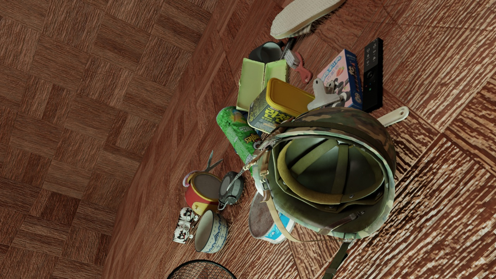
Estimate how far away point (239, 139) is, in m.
0.848
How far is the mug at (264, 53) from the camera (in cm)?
109.0
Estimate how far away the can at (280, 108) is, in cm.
77.5
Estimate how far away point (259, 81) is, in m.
0.947
